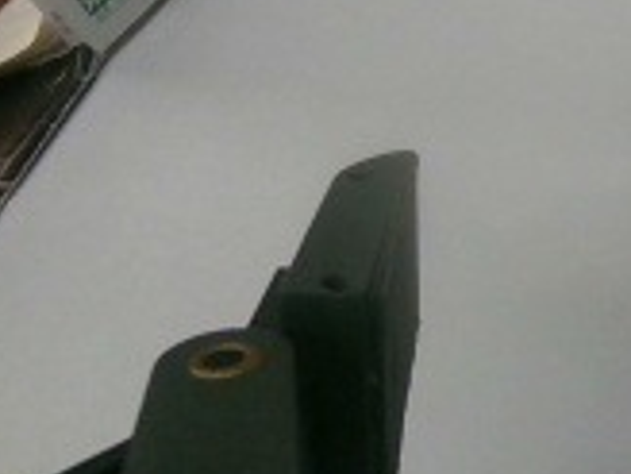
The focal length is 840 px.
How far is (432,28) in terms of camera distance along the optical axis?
24.7 cm

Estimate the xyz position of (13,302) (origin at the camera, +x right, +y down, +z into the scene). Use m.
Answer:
(-0.085, 0.018, 0.266)

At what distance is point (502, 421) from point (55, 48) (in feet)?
0.863

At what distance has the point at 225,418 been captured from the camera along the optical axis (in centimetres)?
6.6

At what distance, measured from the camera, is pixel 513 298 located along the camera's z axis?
17.3cm

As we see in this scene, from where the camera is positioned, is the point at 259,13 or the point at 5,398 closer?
the point at 5,398

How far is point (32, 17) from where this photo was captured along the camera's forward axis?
35.4 centimetres

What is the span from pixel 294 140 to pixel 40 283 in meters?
0.085

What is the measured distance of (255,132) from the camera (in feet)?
0.848

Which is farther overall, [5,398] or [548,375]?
[5,398]

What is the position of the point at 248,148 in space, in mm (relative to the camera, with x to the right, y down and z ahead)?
(-19, -26, 255)

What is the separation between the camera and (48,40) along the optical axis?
352 millimetres

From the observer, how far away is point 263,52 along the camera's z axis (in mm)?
285

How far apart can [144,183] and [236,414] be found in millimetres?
210

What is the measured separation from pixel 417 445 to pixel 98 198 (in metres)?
0.151

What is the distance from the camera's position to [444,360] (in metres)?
0.174

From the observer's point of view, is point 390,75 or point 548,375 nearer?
point 548,375

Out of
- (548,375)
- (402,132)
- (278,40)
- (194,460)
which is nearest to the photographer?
(194,460)

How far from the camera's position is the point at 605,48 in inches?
8.04

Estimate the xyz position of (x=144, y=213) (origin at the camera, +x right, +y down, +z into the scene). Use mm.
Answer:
(-48, -7, 260)

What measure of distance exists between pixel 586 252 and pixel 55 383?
140mm

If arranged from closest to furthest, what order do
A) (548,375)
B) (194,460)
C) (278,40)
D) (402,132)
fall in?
1. (194,460)
2. (548,375)
3. (402,132)
4. (278,40)

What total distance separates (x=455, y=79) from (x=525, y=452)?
0.112 m
